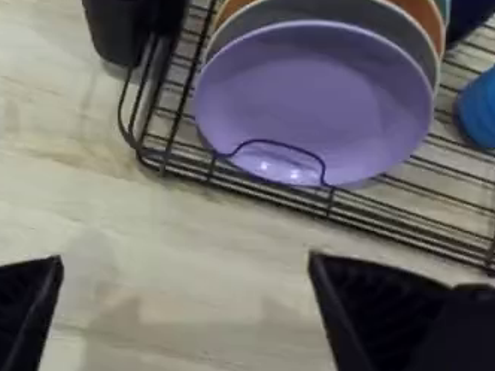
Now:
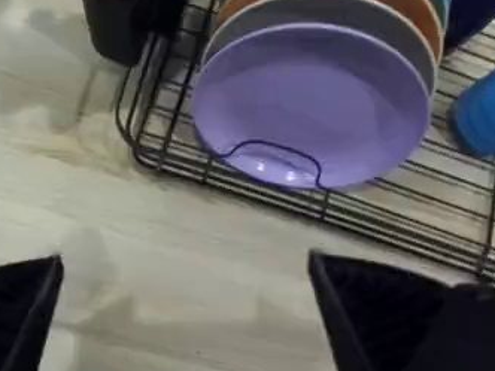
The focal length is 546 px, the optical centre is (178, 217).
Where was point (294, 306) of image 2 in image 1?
[302, 305]
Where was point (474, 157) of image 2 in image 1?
[480, 151]
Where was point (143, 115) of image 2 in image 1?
[146, 116]
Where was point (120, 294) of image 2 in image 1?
[126, 295]
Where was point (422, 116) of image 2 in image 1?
[426, 112]
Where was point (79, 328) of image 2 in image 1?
[86, 330]
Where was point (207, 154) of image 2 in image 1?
[211, 154]
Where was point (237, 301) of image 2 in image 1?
[244, 301]
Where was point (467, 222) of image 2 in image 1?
[474, 217]
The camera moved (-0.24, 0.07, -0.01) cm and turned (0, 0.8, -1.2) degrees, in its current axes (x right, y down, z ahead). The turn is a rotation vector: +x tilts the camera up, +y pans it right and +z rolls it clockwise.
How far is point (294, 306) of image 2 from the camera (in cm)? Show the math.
Same point in image 1: (302, 305)
Lens distortion: small
Without the rotation = (302, 305) rotated by (0, -0.8, 1.2) degrees = (292, 307)
Shift in x = 292 - 294 = -2 px, too small to triangulate
Estimated depth ≈ 47.1 cm
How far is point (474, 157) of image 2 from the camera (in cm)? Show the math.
Same point in image 1: (480, 151)
Lens distortion: small
Without the rotation = (480, 151) rotated by (0, -0.8, 1.2) degrees = (471, 158)
Shift in x = 471 - 474 = -3 px, too small to triangulate
Estimated depth ≈ 53.1 cm
